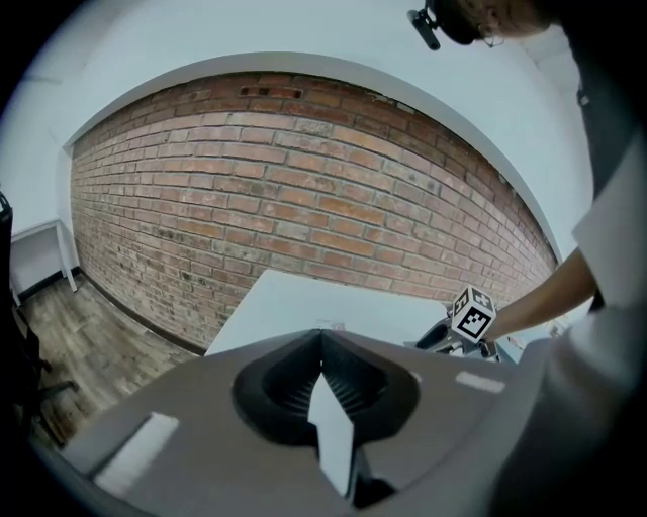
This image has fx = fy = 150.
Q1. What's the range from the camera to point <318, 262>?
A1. approx. 0.528 m

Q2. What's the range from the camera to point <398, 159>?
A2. approx. 0.410 m

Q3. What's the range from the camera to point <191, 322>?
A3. approx. 0.623 m

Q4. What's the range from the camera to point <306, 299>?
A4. approx. 0.423 m

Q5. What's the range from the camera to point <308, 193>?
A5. approx. 0.449 m

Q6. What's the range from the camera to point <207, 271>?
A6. approx. 0.527 m

